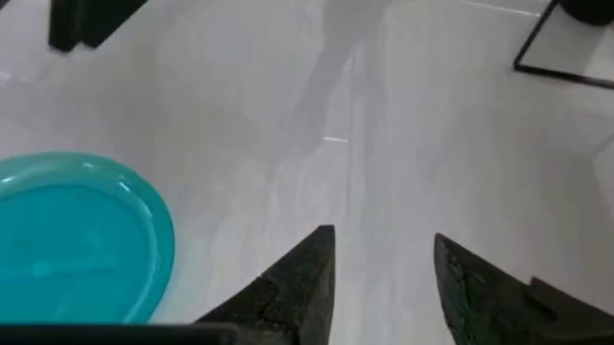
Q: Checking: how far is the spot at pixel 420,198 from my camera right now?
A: 32.3 cm
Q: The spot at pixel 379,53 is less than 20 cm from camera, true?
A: no
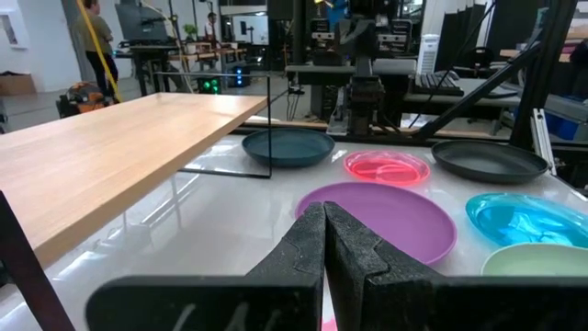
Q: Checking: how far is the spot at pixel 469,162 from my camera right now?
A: 60.7 cm
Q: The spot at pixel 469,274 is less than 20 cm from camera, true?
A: no
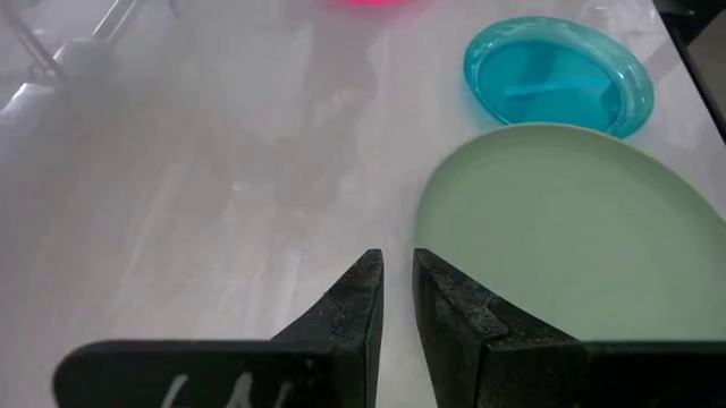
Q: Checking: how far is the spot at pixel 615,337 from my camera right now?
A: 21.2 cm
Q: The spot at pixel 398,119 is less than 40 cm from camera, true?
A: yes
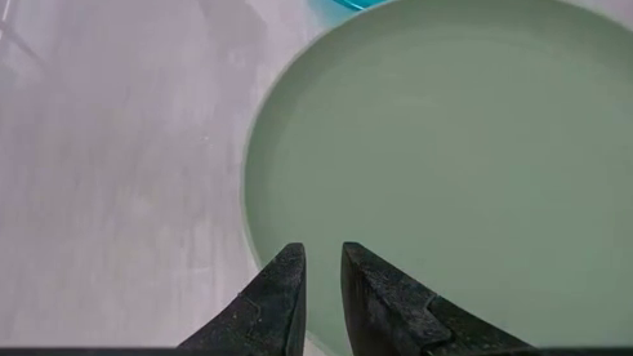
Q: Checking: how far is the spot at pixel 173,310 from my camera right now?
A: 20.2 cm
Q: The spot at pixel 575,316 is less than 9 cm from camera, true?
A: no
